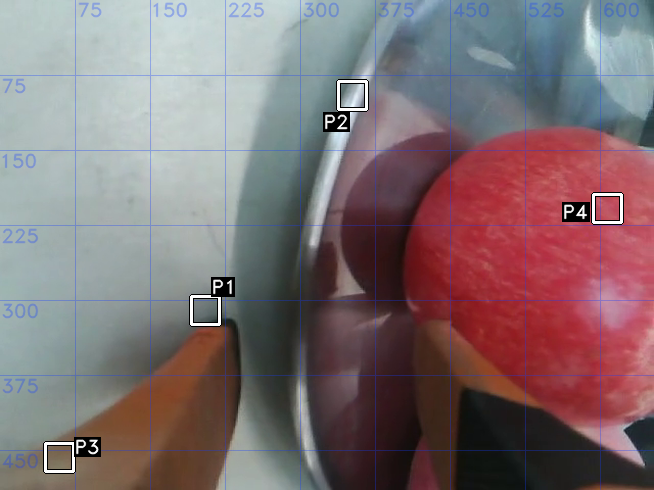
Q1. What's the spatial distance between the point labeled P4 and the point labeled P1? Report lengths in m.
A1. 0.095 m

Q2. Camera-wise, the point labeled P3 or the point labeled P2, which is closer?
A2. the point labeled P3

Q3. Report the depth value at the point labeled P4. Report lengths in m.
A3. 0.116 m

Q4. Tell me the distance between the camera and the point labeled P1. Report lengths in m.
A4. 0.117 m

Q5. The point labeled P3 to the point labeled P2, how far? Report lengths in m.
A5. 0.092 m

